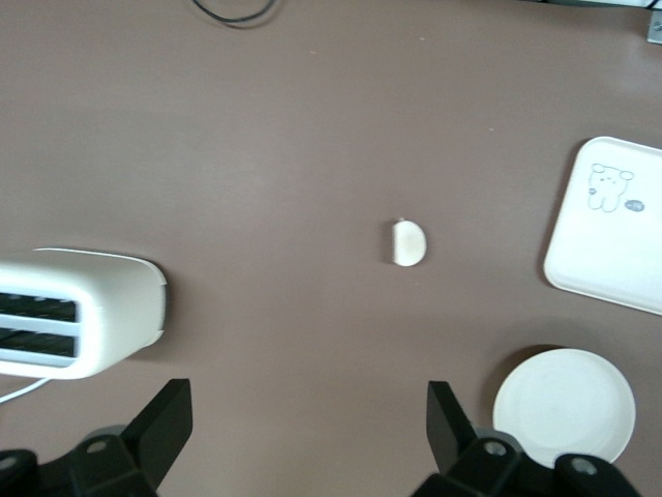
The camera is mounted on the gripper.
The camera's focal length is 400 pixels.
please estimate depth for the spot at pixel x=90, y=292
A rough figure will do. 453 mm
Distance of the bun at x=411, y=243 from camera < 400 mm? No
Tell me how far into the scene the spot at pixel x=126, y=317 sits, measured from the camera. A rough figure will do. 502 mm
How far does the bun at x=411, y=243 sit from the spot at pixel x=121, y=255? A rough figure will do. 434 mm
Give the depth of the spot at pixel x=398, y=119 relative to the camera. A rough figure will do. 576 mm
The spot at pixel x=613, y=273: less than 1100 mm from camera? Yes
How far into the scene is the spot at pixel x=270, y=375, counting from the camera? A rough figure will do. 611 mm
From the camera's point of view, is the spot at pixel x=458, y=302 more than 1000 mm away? No
